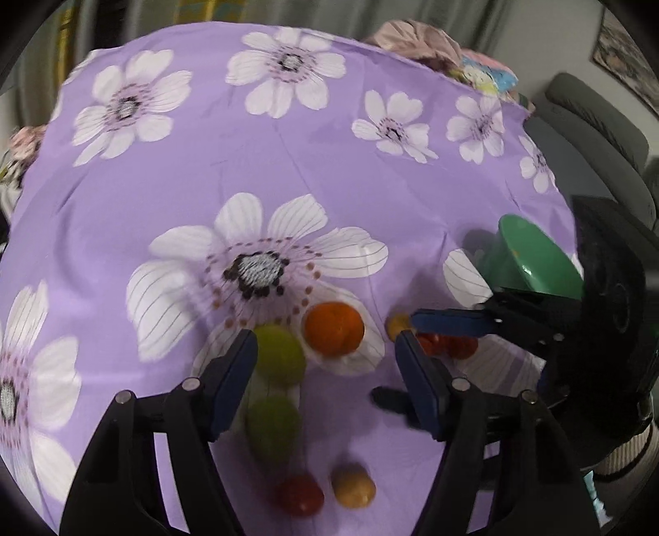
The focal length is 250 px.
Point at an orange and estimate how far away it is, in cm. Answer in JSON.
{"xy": [334, 327], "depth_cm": 17.0}
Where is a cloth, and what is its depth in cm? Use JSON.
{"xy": [288, 165], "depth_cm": 33.0}
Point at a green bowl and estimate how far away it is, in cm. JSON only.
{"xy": [531, 264], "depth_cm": 31.3}
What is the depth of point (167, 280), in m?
0.151
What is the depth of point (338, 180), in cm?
34.0
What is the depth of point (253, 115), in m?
0.393
